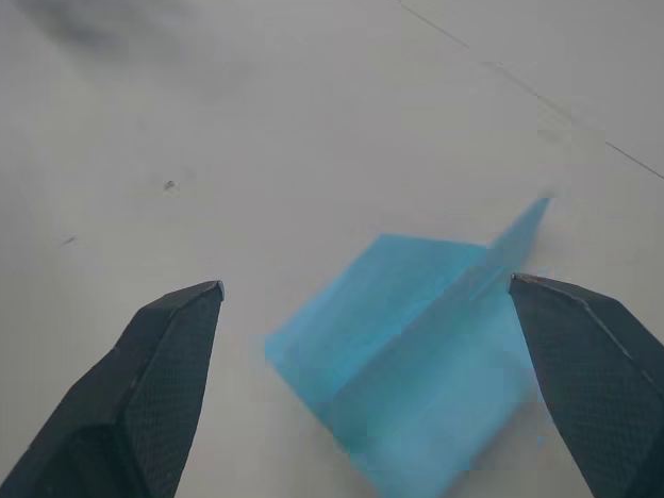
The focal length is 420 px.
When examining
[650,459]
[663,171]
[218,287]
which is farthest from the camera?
[663,171]

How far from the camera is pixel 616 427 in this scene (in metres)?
0.066

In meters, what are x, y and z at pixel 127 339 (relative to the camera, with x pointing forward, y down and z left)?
(0.069, 0.015, 0.034)

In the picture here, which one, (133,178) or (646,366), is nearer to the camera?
(646,366)

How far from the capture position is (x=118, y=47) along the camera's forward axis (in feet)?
0.959

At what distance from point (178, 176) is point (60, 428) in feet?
0.635

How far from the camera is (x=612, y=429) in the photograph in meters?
0.067

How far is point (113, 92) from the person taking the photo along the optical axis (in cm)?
27.0

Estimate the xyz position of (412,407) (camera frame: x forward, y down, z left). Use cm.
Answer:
(14.6, 5.6, -2.8)

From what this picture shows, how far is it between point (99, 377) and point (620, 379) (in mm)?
81

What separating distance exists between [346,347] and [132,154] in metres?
0.172

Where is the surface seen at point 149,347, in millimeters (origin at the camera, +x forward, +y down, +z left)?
(66, 16, 29)

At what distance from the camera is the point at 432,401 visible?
0.145 m

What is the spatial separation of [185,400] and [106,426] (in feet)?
0.071

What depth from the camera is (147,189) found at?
228 mm

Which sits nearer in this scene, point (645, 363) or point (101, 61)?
point (645, 363)

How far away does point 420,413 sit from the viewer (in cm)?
14.4

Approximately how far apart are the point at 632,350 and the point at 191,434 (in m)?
0.078

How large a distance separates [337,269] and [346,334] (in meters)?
0.032

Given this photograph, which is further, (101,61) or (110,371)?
(101,61)

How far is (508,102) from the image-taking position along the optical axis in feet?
0.776

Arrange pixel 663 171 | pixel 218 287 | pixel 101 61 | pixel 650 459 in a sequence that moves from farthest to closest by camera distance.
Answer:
pixel 101 61 → pixel 663 171 → pixel 218 287 → pixel 650 459

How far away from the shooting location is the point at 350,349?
0.166m
